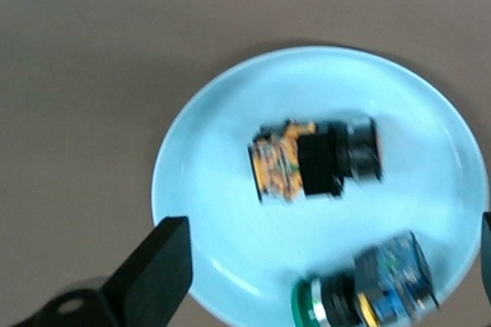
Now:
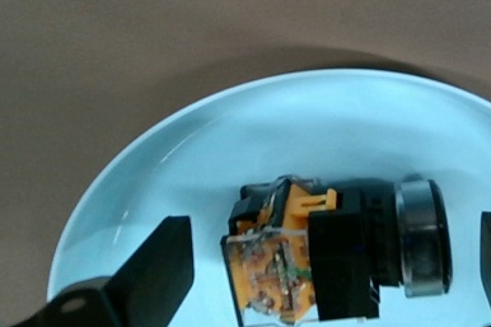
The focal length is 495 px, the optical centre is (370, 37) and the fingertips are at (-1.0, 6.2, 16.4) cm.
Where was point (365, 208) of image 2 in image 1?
[331, 132]
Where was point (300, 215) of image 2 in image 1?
[293, 136]
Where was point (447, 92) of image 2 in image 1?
[381, 63]
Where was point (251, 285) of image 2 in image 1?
[265, 175]
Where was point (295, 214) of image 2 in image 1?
[290, 135]
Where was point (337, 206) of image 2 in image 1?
[315, 131]
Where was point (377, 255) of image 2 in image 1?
[337, 158]
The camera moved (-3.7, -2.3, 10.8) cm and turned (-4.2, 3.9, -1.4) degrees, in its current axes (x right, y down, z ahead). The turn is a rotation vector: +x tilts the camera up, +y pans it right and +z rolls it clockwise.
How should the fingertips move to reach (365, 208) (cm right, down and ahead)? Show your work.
Same point in image 1: (331, 132)
Lens distortion: small
With the camera's turn undone = (331, 132) rotated by (4.2, -3.9, 1.4) degrees = (296, 94)
Disparity in y = 94 − 208 = -114 px
Pixels from centre = 94 − 37 = 57 px
Depth = (focal length × move down − pixels from centre × move ahead) ÷ disparity = (495 × (-2.3) − 57 × 10.8) ÷ (-114) = (-1138.5 − 615.6) ÷ (-114) = -1754.1 ÷ (-114) = 15.4 cm
Right of the camera = (x − centre x) × depth ÷ focal length = (365 − 370) × 15.4 ÷ 495 = -0.2 cm
Down from the camera = (y − centre y) × depth ÷ focal length = (208 − 37) × 15.4 ÷ 495 = 5.3 cm
Offset = (right, down, depth) − fingertips = (-0.2, 5.3, 15.4) − (-1.0, 6.2, 16.4) = (0.8, -0.9, -1.0) cm
Would the fingertips close on that exact spot? yes
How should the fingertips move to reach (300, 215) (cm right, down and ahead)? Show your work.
Same point in image 1: (293, 136)
Lens distortion: small
With the camera's turn undone = (293, 136) rotated by (4.2, -3.9, 1.4) degrees = (257, 97)
Disparity in y = 97 − 215 = -118 px
Pixels from centre = 97 − 37 = 60 px
Depth = (focal length × move down − pixels from centre × move ahead) ÷ disparity = (495 × (-2.3) − 60 × 10.8) ÷ (-118) = (-1138.5 − 648) ÷ (-118) = -1786.5 ÷ (-118) = 15.1 cm
Right of the camera = (x − centre x) × depth ÷ focal length = (300 − 370) × 15.1 ÷ 495 = -2.1 cm
Down from the camera = (y − centre y) × depth ÷ focal length = (215 − 37) × 15.1 ÷ 495 = 5.4 cm
Offset = (right, down, depth) − fingertips = (-2.1, 5.4, 15.1) − (-1.0, 6.2, 16.4) = (-1.1, -0.8, -1.3) cm
Would the fingertips close on that exact spot? yes
